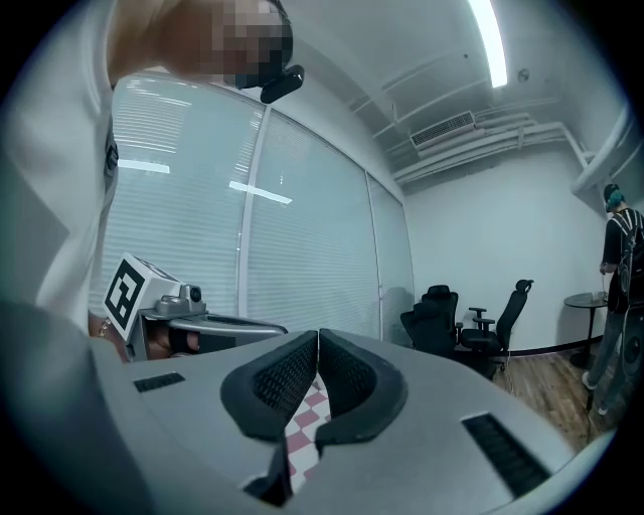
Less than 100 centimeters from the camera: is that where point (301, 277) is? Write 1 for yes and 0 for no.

1

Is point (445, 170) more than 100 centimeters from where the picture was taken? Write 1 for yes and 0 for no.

1

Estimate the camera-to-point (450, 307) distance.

163 centimeters

